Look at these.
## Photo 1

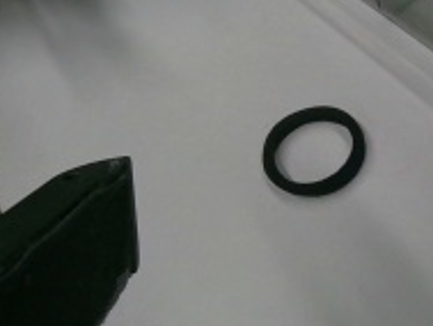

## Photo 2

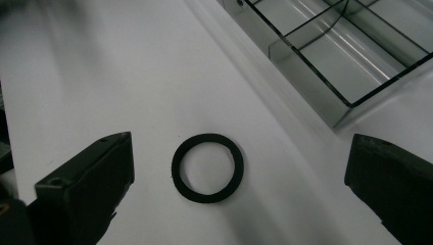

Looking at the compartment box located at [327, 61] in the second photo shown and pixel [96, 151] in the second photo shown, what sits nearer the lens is pixel [96, 151] in the second photo shown.
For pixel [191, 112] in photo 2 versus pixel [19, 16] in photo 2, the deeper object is pixel [19, 16] in photo 2.
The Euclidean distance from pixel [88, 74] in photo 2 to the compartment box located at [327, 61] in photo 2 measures 20 cm.
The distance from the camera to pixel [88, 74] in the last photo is 20 cm.
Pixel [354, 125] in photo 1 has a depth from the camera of 22 cm.
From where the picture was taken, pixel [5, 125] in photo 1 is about 32 cm away.
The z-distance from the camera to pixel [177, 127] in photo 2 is 16 cm.
